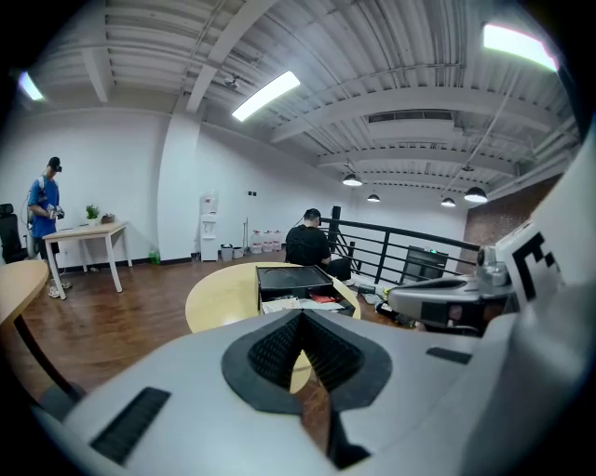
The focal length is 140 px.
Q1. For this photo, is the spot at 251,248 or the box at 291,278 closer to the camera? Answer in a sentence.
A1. In the comparison between the spot at 251,248 and the box at 291,278, the closer to the camera is the box at 291,278.

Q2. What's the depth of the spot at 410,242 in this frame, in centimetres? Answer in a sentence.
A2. Looking through the camera, the spot at 410,242 is about 446.9 centimetres away.

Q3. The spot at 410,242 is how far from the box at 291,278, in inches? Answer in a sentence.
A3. In the real scene, the box at 291,278 and the spot at 410,242 are separated by 227.5 inches, point to point.

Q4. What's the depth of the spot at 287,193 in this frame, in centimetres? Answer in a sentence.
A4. The camera is separated from the spot at 287,193 by 370.3 centimetres.

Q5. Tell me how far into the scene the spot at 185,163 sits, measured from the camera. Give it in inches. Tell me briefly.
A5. The spot at 185,163 is at a depth of 69.2 inches.

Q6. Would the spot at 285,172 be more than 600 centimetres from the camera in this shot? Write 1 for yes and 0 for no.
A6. 0

